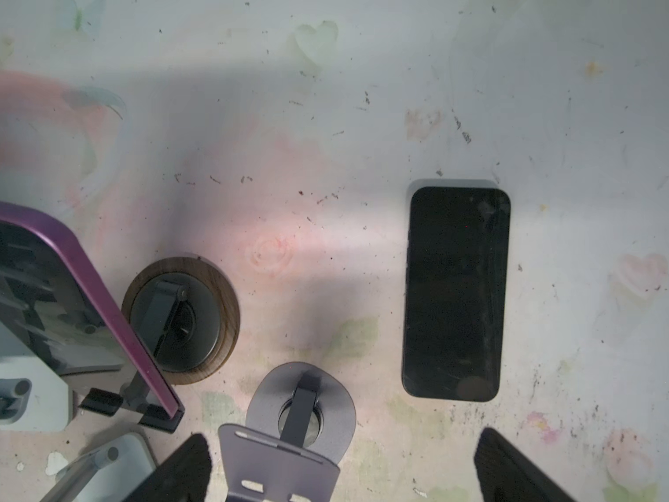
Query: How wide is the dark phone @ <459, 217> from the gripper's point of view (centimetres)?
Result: roughly 7.2cm
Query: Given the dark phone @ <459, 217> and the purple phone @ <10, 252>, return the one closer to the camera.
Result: the purple phone
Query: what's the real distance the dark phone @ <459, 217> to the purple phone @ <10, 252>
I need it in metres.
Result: roughly 0.242m
